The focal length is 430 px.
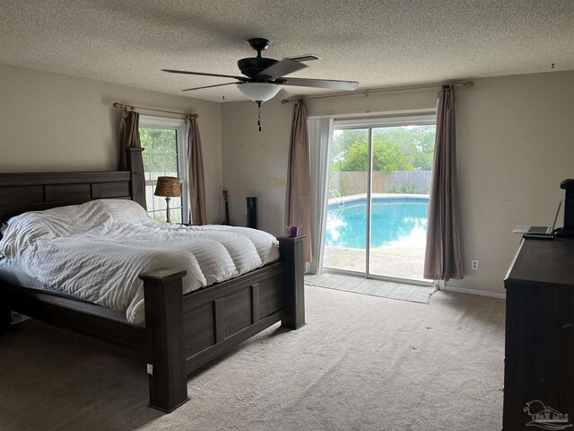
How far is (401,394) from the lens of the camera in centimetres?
276

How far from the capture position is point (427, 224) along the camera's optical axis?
4.89 meters

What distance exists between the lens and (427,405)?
8.64 feet

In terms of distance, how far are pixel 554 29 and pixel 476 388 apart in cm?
247

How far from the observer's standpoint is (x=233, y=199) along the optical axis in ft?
21.1

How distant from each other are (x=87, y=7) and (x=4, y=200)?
84.8 inches

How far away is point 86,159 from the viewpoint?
457 centimetres

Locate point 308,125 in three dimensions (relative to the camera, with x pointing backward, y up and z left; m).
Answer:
(-5.64, 1.19, -0.28)

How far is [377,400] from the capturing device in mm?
2703

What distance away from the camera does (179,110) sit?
565cm

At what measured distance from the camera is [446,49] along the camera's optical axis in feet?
11.2

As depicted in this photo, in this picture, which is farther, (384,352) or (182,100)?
(182,100)

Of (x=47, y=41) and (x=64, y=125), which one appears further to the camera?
(x=64, y=125)

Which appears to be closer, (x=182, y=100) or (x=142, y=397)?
(x=142, y=397)

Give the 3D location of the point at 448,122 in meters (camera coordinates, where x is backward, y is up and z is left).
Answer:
(-4.66, 1.01, -1.77)

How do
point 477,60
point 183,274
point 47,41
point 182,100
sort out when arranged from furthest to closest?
point 182,100, point 477,60, point 47,41, point 183,274

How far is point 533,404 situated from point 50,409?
8.64 feet

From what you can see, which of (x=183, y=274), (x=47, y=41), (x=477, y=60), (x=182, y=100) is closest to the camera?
(x=183, y=274)

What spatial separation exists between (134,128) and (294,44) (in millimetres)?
2463

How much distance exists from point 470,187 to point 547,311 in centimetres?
329

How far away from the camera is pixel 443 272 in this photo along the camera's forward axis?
4.82 m

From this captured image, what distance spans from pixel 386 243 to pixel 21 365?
4.06 meters

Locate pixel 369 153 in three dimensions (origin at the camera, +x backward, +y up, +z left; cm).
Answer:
(-543, 79, -106)
